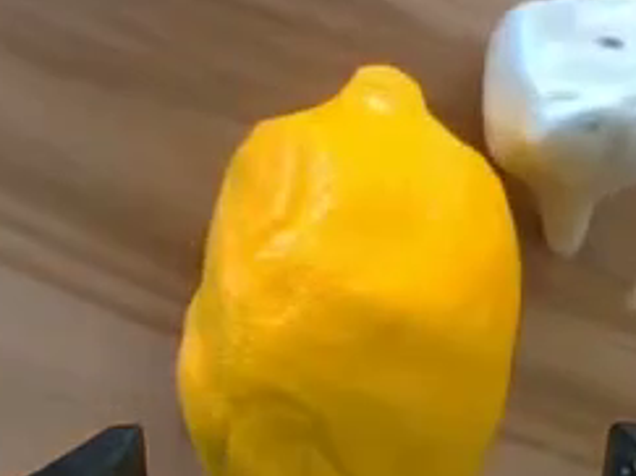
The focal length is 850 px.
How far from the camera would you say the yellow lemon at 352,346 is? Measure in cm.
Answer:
Estimated at 10.2 centimeters.
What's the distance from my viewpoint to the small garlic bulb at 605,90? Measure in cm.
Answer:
The small garlic bulb at 605,90 sits about 11.8 centimeters away.
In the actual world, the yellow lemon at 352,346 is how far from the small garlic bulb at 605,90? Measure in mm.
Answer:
About 51 millimeters apart.
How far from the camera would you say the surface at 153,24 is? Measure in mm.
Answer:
Estimated at 135 millimeters.
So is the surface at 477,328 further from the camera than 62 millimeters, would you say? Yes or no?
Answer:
yes
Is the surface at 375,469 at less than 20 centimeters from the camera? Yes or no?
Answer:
yes
